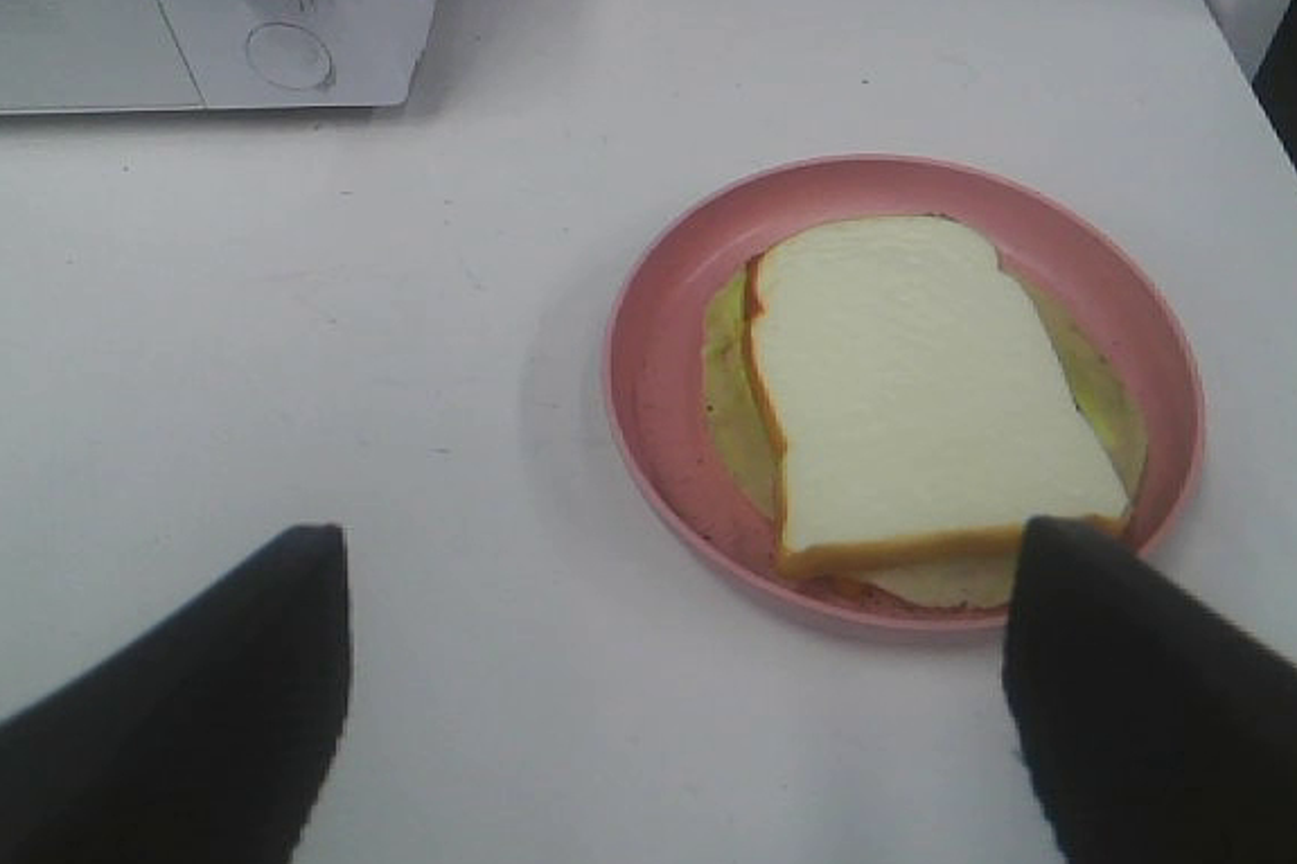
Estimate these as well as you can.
- Left or right: which way does the round button located at x=289, y=55 travel to reach the plate located at x=1043, y=240 in this shot?
- right
- To head to the round button located at x=289, y=55, should the plate located at x=1043, y=240 move down or up in the image?
- up
- Do you think the round button located at x=289, y=55 is narrow enough for the gripper fingers if they open to 16 mm? Yes or no?
- no
